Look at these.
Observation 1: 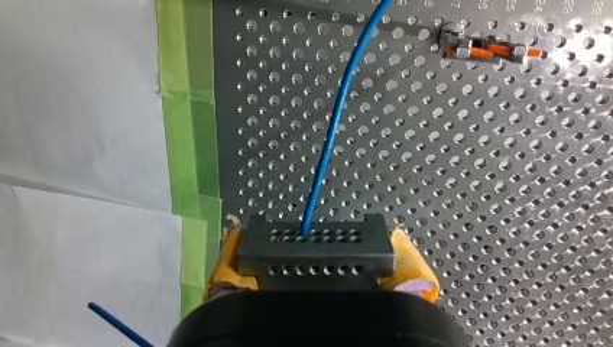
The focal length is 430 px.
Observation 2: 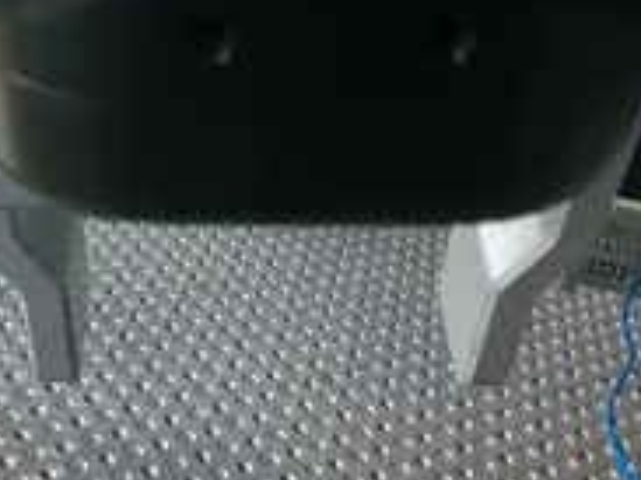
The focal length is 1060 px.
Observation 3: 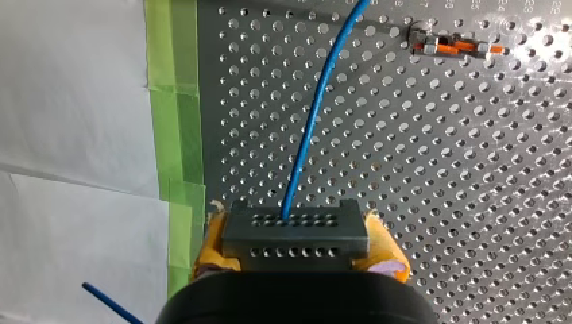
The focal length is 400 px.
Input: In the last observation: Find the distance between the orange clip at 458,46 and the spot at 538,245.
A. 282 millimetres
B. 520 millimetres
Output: A. 282 millimetres
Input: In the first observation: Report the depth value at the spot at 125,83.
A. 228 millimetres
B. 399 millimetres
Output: B. 399 millimetres
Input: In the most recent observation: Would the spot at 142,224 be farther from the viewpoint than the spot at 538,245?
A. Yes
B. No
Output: A. Yes
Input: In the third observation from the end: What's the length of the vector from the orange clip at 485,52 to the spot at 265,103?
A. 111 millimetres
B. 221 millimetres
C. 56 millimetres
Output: B. 221 millimetres
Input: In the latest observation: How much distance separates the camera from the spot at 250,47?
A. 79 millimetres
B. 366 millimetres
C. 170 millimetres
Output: B. 366 millimetres
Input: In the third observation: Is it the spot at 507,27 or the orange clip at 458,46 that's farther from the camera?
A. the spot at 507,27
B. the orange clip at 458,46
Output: A. the spot at 507,27
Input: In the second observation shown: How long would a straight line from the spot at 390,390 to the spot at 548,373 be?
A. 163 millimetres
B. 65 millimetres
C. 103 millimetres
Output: C. 103 millimetres
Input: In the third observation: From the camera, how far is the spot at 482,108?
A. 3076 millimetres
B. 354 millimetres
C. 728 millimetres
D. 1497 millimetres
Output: B. 354 millimetres
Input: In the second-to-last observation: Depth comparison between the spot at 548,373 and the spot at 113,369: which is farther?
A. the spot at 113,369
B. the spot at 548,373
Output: B. the spot at 548,373
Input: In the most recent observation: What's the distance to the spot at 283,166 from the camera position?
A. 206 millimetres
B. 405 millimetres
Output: B. 405 millimetres
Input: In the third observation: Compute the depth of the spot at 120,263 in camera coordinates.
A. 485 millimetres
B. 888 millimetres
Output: A. 485 millimetres
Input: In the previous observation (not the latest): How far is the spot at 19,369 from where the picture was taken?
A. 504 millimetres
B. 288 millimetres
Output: A. 504 millimetres
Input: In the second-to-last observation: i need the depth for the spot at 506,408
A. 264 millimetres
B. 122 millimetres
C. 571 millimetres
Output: C. 571 millimetres
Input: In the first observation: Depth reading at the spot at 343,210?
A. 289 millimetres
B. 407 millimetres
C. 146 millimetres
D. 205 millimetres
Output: B. 407 millimetres
